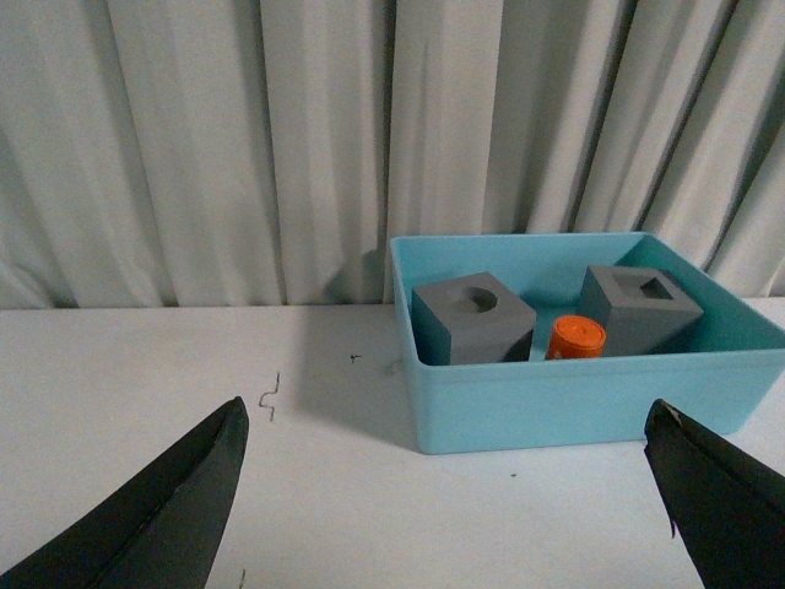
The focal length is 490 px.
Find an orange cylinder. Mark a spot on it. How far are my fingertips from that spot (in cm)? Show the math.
Where the fingertips would meet: pixel (435, 404), depth ≈ 10.2 cm
Orange cylinder: pixel (579, 336), depth ≈ 43.7 cm
Forward = object depth − fingertip depth = 43.7 − 10.2 = 33.5 cm
Right of the fingertips ≈ 15.9 cm
Down from the fingertips ≈ 1.0 cm
Total distance = √(forward² + right² + down²) = √(33.5² + 15.9² + 1.0²) = 37.1 cm
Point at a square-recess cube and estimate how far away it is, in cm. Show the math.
Position in the image: (642, 307)
Edge pixels: (578, 310), (700, 315)
Span in the image = √((700 − 578)² + (315 − 310)²) = 122 px
Real span ≈ 12.0 cm
Depth = focal length × real span / span in the image = 490 × 12.0 / 122 = 48.2 cm
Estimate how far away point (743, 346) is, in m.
0.435
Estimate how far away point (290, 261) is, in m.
0.587
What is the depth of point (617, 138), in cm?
53.3
